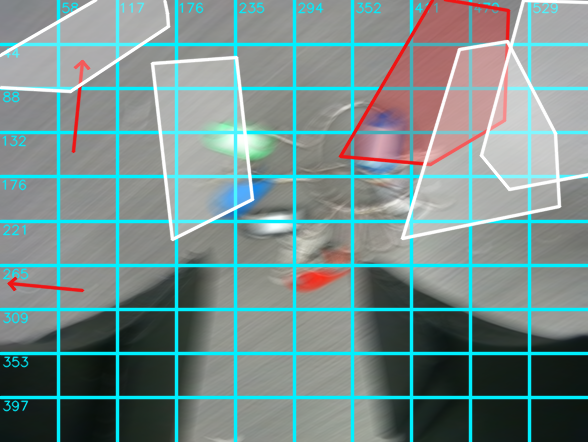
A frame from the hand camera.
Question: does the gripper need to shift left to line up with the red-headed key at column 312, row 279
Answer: no

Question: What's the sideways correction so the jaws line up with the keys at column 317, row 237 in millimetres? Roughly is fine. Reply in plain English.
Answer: Probably 22mm right.

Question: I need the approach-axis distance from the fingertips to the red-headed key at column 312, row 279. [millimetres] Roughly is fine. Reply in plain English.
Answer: Something like 70mm.

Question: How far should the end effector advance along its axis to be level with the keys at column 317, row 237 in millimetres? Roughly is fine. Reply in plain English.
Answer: The keys at column 317, row 237: 93mm.

